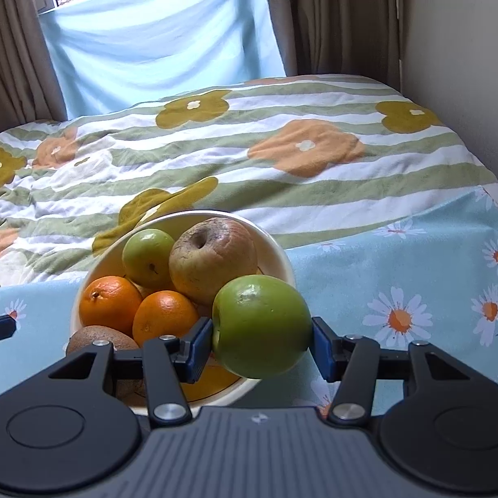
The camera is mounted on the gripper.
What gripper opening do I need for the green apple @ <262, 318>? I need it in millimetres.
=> 42 millimetres.
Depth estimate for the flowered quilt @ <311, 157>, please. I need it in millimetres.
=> 700 millimetres.
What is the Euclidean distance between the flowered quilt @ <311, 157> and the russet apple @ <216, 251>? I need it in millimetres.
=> 552 millimetres.
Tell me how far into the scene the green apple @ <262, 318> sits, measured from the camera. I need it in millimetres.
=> 121 millimetres.
